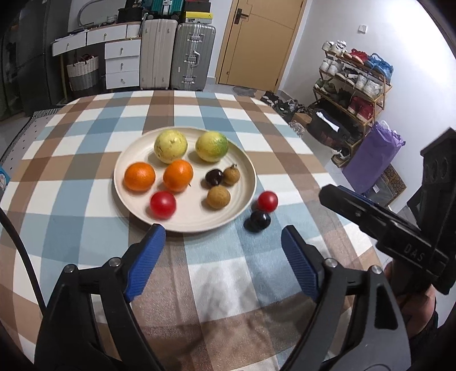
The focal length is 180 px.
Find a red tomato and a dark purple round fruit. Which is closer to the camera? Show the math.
Red tomato: at (162, 201), depth ≈ 18.1 cm
Dark purple round fruit: at (214, 177), depth ≈ 23.4 cm
Compare the depths: 18.1 < 23.4
Closer: red tomato
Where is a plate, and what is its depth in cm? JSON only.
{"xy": [193, 215], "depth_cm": 21.1}
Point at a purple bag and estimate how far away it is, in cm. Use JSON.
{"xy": [368, 174], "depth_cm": 99.3}
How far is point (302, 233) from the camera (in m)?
0.23
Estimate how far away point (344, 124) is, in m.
1.23
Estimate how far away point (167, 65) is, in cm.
130.4
